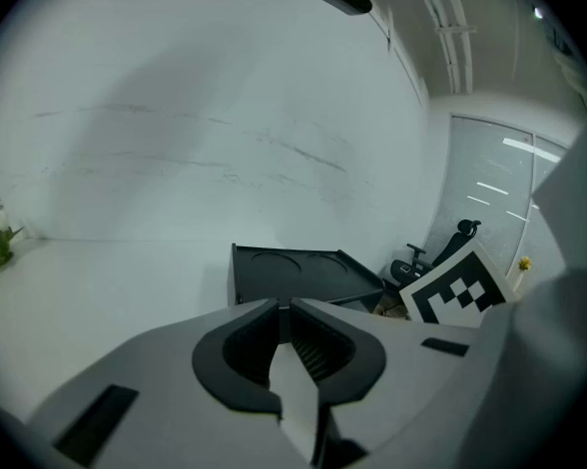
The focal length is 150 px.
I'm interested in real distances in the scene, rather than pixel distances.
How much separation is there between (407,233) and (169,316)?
2.313 m

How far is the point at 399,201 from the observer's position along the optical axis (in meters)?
1.163

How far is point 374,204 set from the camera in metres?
0.877

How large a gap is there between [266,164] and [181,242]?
32.0cm

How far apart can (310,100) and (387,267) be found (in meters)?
1.928

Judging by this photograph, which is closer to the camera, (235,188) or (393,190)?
(235,188)

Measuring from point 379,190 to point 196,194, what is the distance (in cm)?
96.2

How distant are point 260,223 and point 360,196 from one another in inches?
22.26

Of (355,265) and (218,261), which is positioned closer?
(355,265)

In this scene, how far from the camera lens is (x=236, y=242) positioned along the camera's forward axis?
1.450 ft

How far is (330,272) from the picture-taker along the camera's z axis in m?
0.261

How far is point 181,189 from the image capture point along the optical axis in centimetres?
29.7

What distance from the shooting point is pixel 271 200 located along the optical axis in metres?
0.456

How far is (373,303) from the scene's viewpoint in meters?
0.239

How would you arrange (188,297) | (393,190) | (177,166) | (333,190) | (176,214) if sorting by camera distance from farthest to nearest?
1. (393,190)
2. (333,190)
3. (188,297)
4. (176,214)
5. (177,166)

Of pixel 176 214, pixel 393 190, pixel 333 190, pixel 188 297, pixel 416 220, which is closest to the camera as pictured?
pixel 176 214

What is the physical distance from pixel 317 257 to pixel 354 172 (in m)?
0.538

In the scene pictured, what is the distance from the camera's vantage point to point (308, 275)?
0.790 feet

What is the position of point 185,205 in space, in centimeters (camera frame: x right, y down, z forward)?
(-26.6, -7.1, 31.6)

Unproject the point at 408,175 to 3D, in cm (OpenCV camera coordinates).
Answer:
(103.9, -51.8, 112.3)

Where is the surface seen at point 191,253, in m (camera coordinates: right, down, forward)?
(-0.281, 0.056, 0.364)

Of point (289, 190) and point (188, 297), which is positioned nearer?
point (188, 297)

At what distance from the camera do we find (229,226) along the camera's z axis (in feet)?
1.337
